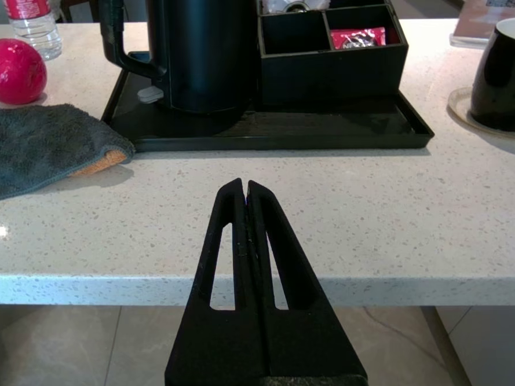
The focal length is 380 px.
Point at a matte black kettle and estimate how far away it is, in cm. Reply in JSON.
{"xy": [200, 67], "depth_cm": 42.6}
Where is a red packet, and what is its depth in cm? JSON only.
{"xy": [349, 38], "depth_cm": 47.9}
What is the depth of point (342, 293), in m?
0.302
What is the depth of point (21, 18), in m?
0.566
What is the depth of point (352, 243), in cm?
31.7
